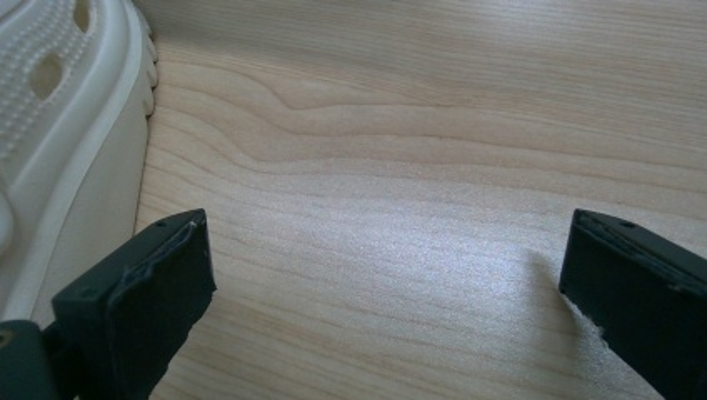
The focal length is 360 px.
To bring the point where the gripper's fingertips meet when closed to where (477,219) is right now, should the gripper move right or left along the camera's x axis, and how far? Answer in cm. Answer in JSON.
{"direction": "right", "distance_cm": 3.0}

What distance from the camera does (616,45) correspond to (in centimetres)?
13.5

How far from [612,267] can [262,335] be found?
0.090m

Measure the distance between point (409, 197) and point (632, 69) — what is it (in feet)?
0.312

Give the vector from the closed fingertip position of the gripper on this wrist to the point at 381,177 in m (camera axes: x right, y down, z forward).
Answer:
(0.001, -0.014, 0.012)

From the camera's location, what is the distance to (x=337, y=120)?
13.6 centimetres

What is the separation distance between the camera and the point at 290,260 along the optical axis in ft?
0.379

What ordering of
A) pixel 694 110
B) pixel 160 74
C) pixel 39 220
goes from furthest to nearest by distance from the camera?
1. pixel 160 74
2. pixel 694 110
3. pixel 39 220

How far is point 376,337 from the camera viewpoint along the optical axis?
10.3 cm

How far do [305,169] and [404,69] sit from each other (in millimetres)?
57

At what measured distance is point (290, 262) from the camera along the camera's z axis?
0.115 metres

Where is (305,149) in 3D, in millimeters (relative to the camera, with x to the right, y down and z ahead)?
(-17, -18, 133)

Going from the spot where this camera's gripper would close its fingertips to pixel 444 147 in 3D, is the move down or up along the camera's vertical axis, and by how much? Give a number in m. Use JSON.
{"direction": "up", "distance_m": 0.025}

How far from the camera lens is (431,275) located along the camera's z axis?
0.355 ft

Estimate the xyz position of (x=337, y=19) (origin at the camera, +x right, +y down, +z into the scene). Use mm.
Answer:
(-7, -80, 159)

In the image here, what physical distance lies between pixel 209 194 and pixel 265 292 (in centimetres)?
4.3

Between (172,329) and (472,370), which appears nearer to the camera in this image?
(172,329)

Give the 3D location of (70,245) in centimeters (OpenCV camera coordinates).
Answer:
(-7.7, 1.3, 9.8)

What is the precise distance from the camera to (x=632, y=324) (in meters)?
0.068

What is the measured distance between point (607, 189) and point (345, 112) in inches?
3.58

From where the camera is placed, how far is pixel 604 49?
135mm

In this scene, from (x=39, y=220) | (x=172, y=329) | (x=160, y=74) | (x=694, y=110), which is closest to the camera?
(x=172, y=329)

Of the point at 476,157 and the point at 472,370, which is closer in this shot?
the point at 472,370

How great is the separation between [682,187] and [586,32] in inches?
2.69

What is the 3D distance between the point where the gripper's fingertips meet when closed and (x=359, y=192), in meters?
0.015

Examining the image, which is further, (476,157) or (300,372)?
(476,157)

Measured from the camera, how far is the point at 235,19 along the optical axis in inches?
6.62
